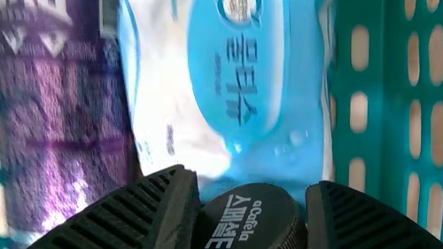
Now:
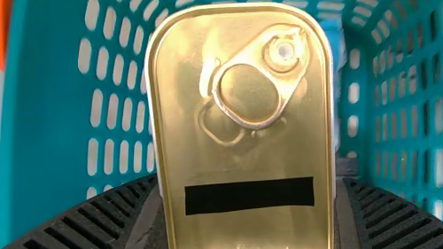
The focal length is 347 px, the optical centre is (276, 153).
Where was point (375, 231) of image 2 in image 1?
on the gripper
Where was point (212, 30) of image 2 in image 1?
out of view
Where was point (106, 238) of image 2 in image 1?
on the gripper
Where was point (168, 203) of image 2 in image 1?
moved
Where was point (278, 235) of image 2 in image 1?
out of view
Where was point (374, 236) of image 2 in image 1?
on the gripper
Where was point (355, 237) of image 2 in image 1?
on the gripper
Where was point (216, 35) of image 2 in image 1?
out of view
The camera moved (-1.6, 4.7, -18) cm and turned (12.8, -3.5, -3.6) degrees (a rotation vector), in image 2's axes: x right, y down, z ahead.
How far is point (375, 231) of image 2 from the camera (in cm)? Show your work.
In image 1: it moves with the camera, so can't triangulate
Depth ≈ 9.3 cm
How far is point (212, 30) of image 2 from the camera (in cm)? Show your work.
In image 1: out of view, so can't triangulate
Depth ≈ 10.7 cm
